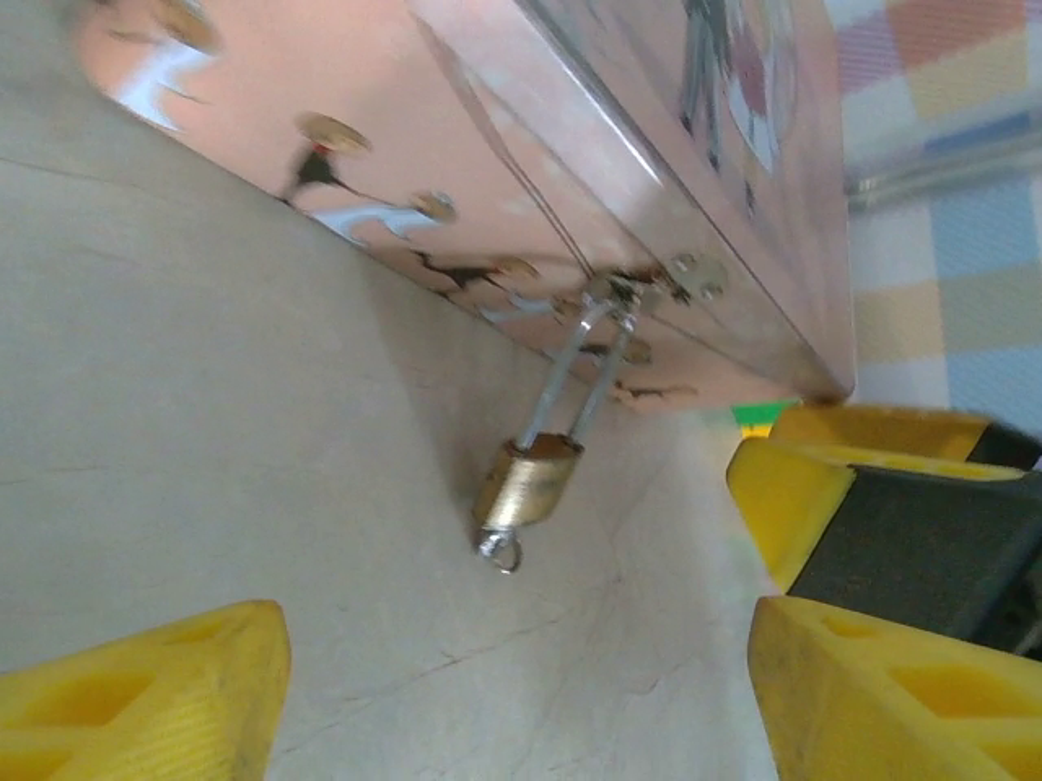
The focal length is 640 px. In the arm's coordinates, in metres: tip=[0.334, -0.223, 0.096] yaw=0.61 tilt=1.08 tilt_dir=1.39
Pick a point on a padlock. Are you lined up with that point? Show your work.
Padlock: pixel (526, 484)
Spot straight below the gripper: (236, 603)
Gap right in the picture ≈ 0.069 m
Gap up in the picture ≈ 0.027 m
Picture right, in the arm's axes = (cos(yaw), sin(yaw)) = (cos(0.61), sin(0.61)) = (0.820, 0.573)
Picture up, in the arm's axes = (-sin(yaw), cos(yaw)) = (-0.573, 0.820)
Move = gap right × picture right + gap up × picture up = 0.069 × (0.820, 0.573) + 0.027 × (-0.573, 0.820) = (0.041, 0.062) m
Goal = tip + move = (0.334, -0.223) + (0.041, 0.062) = (0.375, -0.161) m
Length of the move = √(0.041² + 0.062²) = 0.074 m
Lined up (within 0.02 m)? 0.074 ≥ 0.02, so no
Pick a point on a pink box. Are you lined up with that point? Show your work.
Pink box: pixel (538, 178)
Spot straight below the gripper: (236, 603)
Gap right in the picture ≈ 0.020 m
Gap up in the picture ≈ 0.086 m
Picture right, in the arm's axes = (cos(yaw), sin(yaw)) = (cos(0.61), sin(0.61)) = (0.820, 0.573)
Picture up, in the arm's axes = (-sin(yaw), cos(yaw)) = (-0.573, 0.820)
Move = gap right × picture right + gap up × picture up = 0.020 × (0.820, 0.573) + 0.086 × (-0.573, 0.820) = (-0.033, 0.082) m
Goal = tip + move = (0.334, -0.223) + (-0.033, 0.082) = (0.301, -0.141) m
Length of the move = √((-0.033)² + 0.082²) = 0.088 m
Lined up (within 0.02 m)? 0.088 ≥ 0.02, so no
